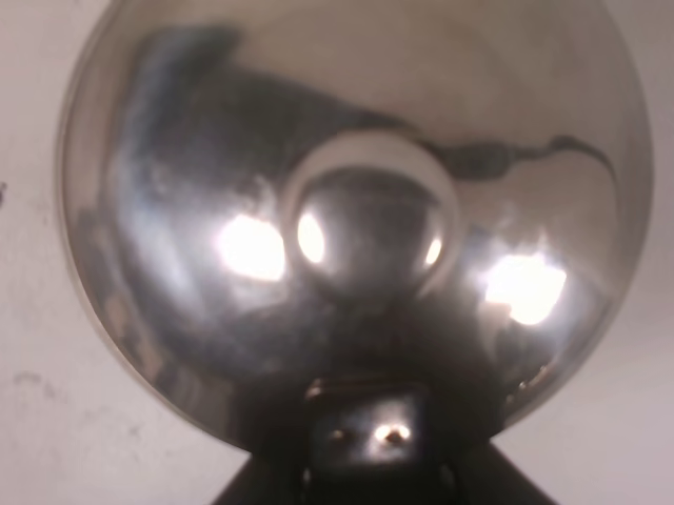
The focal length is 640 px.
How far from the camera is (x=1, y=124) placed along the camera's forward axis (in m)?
0.197

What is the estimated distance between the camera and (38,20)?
0.195 m

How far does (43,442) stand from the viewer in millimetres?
205

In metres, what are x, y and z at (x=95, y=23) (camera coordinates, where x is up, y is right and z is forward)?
(0.067, -0.071, 0.189)

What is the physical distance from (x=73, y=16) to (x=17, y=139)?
0.133 feet

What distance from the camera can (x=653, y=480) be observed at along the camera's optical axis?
19.7 centimetres

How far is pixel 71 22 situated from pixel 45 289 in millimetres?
81

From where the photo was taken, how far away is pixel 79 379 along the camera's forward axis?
0.659 ft

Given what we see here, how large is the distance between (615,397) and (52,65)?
0.196 m

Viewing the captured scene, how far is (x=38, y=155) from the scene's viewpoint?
0.640 feet

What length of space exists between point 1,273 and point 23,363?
0.096ft

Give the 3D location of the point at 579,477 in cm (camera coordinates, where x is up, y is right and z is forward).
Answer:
(-6.9, 7.4, 19.9)

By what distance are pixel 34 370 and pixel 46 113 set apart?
0.261ft

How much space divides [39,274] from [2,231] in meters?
0.017

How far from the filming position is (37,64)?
19.4cm

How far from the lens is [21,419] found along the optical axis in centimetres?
20.6

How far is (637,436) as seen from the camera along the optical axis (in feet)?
0.646

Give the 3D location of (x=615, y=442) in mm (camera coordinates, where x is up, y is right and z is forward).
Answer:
(-58, 84, 198)
